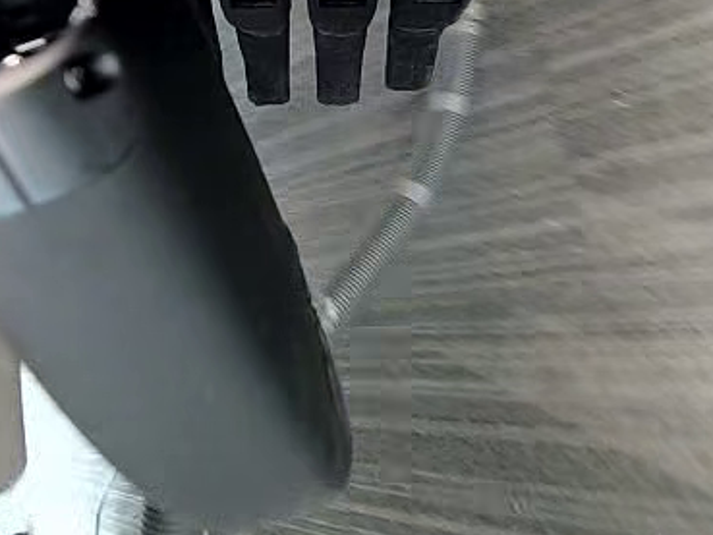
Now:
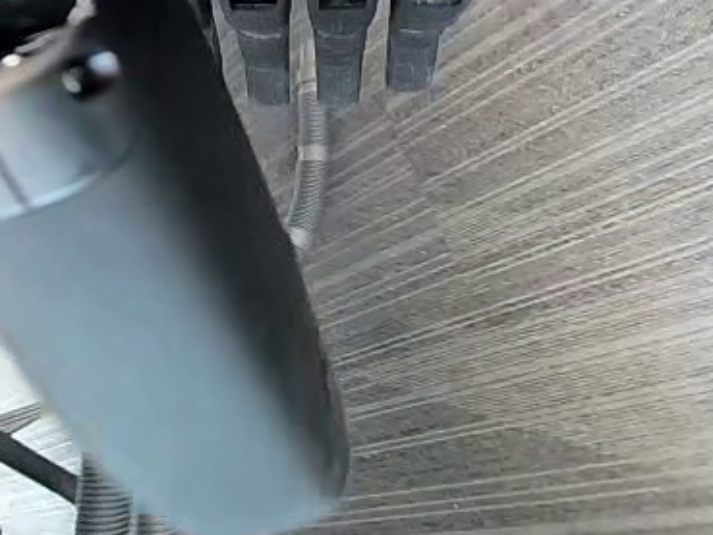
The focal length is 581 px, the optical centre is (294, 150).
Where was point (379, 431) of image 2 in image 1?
[444, 412]
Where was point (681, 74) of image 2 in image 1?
out of view
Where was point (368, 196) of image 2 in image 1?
[493, 161]
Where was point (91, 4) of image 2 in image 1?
on the gripper
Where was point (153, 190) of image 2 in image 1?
on the gripper
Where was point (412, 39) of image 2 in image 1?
on the gripper
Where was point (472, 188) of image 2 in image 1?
[630, 179]
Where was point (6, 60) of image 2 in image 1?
on the gripper
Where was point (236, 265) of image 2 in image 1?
on the gripper
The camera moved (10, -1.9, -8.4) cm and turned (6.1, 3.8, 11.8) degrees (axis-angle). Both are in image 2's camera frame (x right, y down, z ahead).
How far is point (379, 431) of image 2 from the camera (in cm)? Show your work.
In image 1: (444, 412)
Lens distortion: small
With the camera's turn undone = (444, 412) rotated by (-6.1, -3.8, -11.8) degrees = (469, 450)
Parallax in x = 469 - 379 = 90 px
Pixels from centre = 469 - 294 = 175 px
Depth = (focal length * move right - pixels from centre * move ahead) / parallax = (581 * 10 - 175 * (-8.4)) / 90 = (5810 - (-1470)) / 90 = 7280 / 90 = 80.9 cm
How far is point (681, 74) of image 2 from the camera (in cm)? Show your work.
In image 1: out of view, so can't triangulate
Estimated depth: about 57.5 cm
